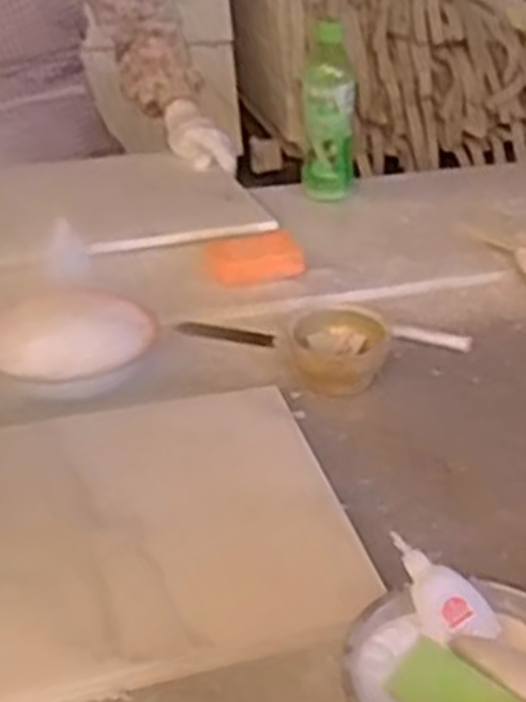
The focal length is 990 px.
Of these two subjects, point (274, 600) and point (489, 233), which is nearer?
point (274, 600)

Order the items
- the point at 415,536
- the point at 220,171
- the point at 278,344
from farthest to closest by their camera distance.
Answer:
1. the point at 220,171
2. the point at 278,344
3. the point at 415,536

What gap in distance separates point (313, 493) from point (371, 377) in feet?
0.58

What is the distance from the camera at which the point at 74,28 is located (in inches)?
54.66

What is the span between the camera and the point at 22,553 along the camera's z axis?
73.3 cm

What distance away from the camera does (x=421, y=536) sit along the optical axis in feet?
2.48

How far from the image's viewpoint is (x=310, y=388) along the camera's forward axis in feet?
2.95

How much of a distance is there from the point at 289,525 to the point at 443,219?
1.997 ft

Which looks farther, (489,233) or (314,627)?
(489,233)

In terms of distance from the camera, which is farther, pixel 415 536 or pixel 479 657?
pixel 415 536

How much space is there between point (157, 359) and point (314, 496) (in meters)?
0.21

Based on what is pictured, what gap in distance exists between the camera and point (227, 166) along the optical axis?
4.410 feet

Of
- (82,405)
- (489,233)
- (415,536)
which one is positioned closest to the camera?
(415,536)

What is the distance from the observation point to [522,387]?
951 millimetres

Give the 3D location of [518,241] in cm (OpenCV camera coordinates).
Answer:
(30.0, -12.8, 116.6)

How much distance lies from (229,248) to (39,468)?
42.7 centimetres

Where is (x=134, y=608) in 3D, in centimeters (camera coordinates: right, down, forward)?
(-9.0, 18.0, 68.7)

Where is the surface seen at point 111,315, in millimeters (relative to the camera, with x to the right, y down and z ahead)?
(-132, -28, 922)

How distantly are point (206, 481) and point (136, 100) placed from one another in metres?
0.82

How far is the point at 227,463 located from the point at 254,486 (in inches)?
1.31

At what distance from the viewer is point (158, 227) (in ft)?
4.12

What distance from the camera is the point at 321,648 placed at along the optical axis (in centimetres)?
67.1

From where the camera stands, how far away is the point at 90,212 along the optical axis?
1310 mm
